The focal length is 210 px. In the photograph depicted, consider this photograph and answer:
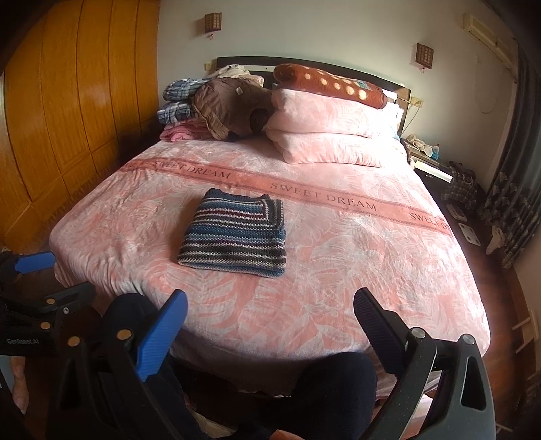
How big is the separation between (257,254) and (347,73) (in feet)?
6.519

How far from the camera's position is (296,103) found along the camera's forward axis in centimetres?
77.2

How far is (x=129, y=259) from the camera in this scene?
1.515ft

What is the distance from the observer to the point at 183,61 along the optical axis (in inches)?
65.53

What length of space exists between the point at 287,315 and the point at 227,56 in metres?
2.368

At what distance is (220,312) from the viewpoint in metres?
0.409

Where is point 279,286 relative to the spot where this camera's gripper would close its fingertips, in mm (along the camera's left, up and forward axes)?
(-23, -95, 350)

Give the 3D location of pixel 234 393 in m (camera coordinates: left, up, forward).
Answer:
(0.146, -0.669, 0.655)

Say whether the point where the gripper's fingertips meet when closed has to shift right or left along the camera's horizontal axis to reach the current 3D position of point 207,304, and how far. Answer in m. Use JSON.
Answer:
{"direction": "left", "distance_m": 0.135}

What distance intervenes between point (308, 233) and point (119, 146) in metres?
2.259

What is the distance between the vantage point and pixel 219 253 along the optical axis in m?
0.483

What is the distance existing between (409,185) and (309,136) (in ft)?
2.074

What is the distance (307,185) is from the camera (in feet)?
2.668

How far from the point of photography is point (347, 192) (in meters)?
0.808

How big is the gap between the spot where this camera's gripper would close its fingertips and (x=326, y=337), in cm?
33.1

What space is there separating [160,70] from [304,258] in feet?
9.212

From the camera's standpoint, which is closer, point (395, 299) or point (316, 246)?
point (395, 299)

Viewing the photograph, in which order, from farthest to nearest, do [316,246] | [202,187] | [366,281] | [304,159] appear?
1. [304,159]
2. [202,187]
3. [316,246]
4. [366,281]

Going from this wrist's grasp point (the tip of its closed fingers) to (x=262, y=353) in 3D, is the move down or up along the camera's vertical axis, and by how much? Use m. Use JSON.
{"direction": "down", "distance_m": 0.216}

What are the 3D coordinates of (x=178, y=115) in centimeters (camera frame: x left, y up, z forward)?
(55.9, 70.4, 104.3)

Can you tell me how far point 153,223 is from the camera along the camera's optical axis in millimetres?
594

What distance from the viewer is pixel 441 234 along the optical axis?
2.235 ft

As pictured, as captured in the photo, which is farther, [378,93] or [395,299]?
[378,93]

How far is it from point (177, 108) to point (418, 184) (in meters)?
1.538

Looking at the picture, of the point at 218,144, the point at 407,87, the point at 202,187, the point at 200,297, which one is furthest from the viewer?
the point at 407,87

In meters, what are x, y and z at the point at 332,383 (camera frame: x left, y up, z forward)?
(-0.109, -0.266, 0.278)

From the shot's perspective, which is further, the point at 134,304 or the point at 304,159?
the point at 304,159
